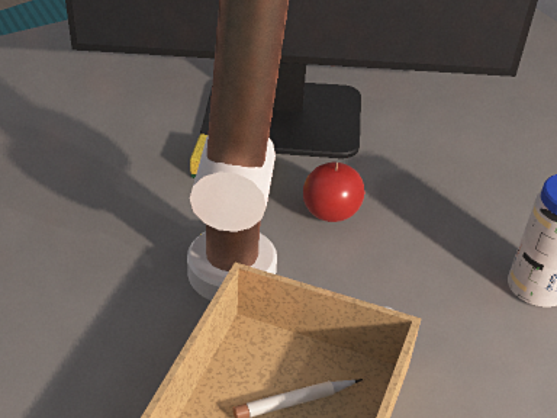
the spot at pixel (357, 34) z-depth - 1.131 m
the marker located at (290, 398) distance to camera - 0.834 m
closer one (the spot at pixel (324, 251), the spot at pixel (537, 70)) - The spot at pixel (324, 251)
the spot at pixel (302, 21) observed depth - 1.124 m
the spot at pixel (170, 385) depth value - 0.771 m
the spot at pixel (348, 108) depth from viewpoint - 1.238 m
